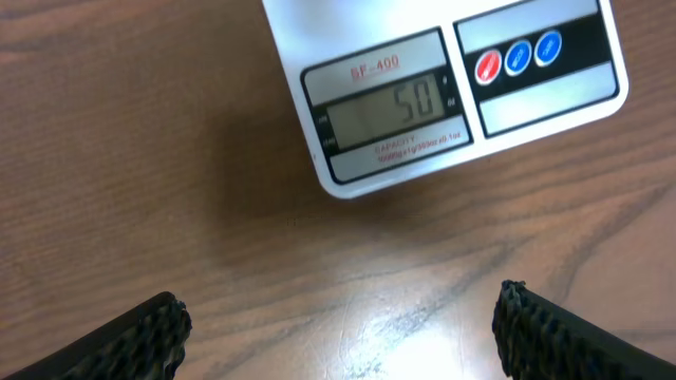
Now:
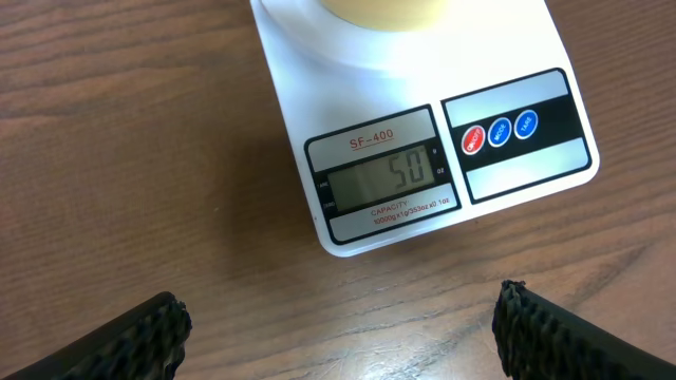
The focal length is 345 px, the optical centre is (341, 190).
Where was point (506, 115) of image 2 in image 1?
[526, 38]
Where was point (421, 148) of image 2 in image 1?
[430, 77]
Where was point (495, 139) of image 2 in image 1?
[513, 66]
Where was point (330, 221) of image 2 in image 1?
[330, 159]
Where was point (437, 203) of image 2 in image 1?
[448, 138]
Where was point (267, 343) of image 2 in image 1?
[267, 290]
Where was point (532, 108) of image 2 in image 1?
[556, 29]
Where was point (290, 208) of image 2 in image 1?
[287, 149]
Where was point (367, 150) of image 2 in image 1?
[370, 80]
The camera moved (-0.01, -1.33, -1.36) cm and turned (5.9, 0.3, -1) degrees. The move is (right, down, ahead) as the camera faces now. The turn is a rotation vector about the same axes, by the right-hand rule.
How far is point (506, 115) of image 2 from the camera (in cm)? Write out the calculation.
Match in image 1: (526, 38)
Lens distortion: small
Without the rotation = (526, 38) rotated by (-5.9, -0.3, 1) degrees = (519, 82)
Parallax in y = 82 - 115 = -33 px
Pixels from centre = 82 - 190 = -108 px
Depth = (focal length * move down - pixels from centre * move ahead) / parallax = (345 * (-1.33) - (-108) * (-1.36)) / (-33) = (-458.85 - 146.88) / (-33) = -605.73 / (-33) = 18.4 cm
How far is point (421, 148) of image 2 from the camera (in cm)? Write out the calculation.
Match in image 1: (430, 77)
Lens distortion: small
Without the rotation = (430, 77) rotated by (-5.9, -0.3, 1) degrees = (427, 117)
Parallax in y = 117 - 148 = -31 px
Pixels from centre = 117 - 190 = -73 px
Depth = (focal length * move down - pixels from centre * move ahead) / parallax = (345 * (-1.33) - (-73) * (-1.36)) / (-31) = (-458.85 - 99.28) / (-31) = -558.13 / (-31) = 18.0 cm
